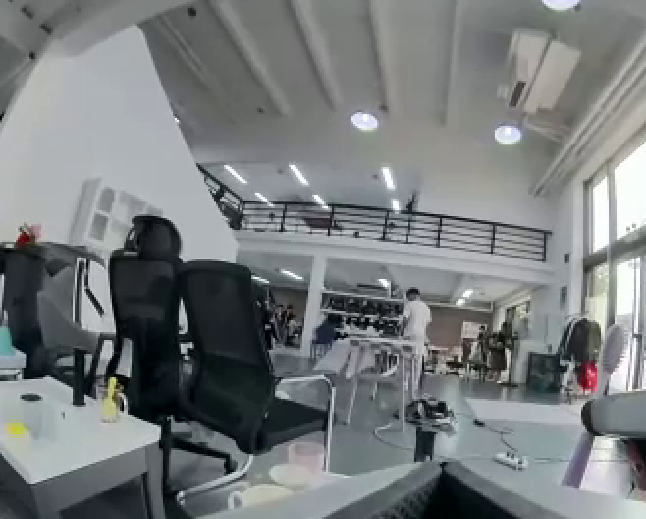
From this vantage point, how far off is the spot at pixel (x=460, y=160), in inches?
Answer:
248.2
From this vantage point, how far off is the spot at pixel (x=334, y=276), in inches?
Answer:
289.6
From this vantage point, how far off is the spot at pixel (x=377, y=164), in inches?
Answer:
271.3
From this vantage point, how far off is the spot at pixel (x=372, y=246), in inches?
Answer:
261.1
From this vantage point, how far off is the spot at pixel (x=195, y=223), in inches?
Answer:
182.1
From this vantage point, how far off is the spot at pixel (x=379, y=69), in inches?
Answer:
223.8
